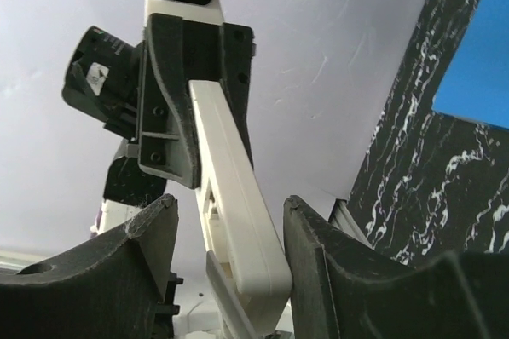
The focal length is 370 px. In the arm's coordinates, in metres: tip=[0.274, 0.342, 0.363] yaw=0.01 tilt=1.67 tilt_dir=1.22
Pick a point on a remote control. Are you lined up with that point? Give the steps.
Remote control: at (230, 173)
Spot straight below the gripper: (227, 203)
Error right in the image ≈ 0.007 m
Error up in the image ≈ 0.013 m
Image right, in the arm's axes = (cos(yaw), sin(yaw)) = (cos(0.01), sin(0.01)) = (1.000, 0.010)
Image up, in the arm's axes = (-sin(yaw), cos(yaw)) = (-0.010, 1.000)
Move = error right × image right + error up × image up = 0.007 × (1.000, 0.010) + 0.013 × (-0.010, 1.000) = (0.007, 0.013) m
Target = tip + move = (0.274, 0.342) + (0.007, 0.013) = (0.281, 0.355) m
Distance to move = √(0.007² + 0.013²) = 0.015 m
Lined up (within 0.02 m)? 0.015 < 0.02, so yes
